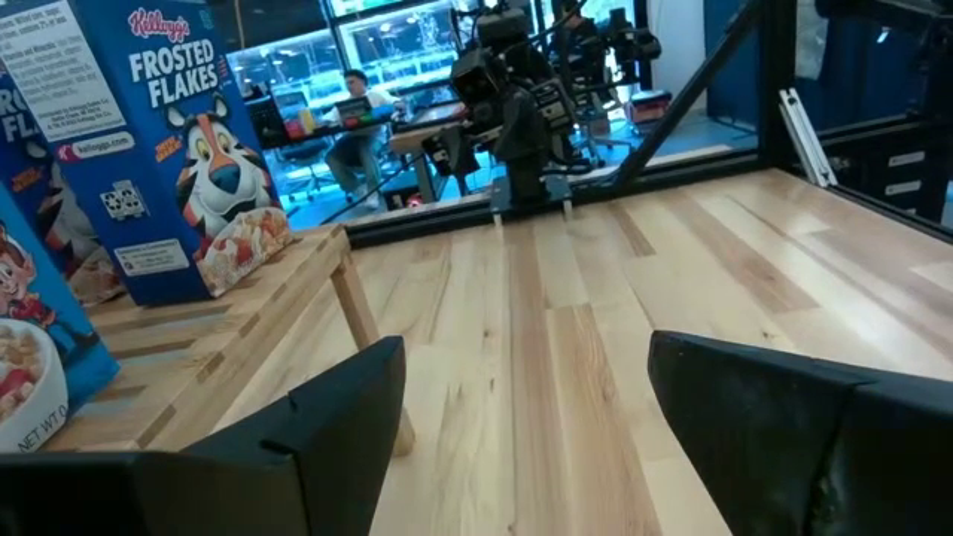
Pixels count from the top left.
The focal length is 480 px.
Relative to the gripper, how far over to the left or right is the blue cardboard cereal box @ 57,365? I need it in centimeters. Just the number. Count right as positive.
-14.1
How deep is the blue cardboard cereal box @ 57,365 relative to the fingertips, in the gripper's pointing direction? I need it in centimeters. Just the number.
3.2
Do the fingers need to come up or go down in the wrist cam's view to aim at the blue cardboard cereal box @ 57,365?
down
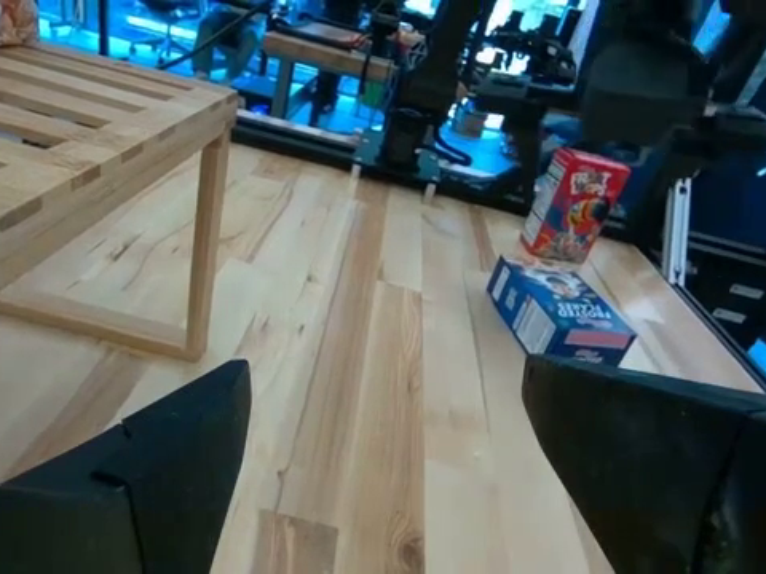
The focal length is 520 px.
Relative to the gripper, how far over to the left or right is the blue box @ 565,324? I need it in centimeters. Just the number. Count right as positive.
+16.4
How deep is the blue box relative to the fingertips, in the gripper's pointing direction? I need it in centimeters. Just the number.
26.9
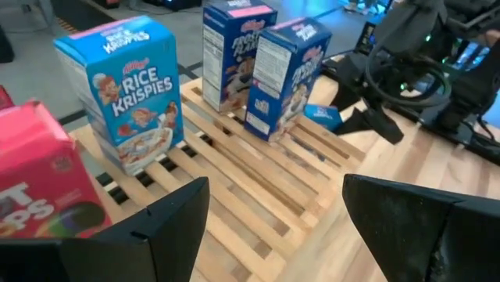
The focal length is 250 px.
Relative to the gripper, how far over to the left or right is the red box @ 51,207? I need it in centimeters. Just the number. Count right as positive.
-10.6
How deep is the blue cardboard cereal box @ 294,41 relative to the fingertips, in the gripper's pointing direction? I need it in centimeters. Just the number.
13.8
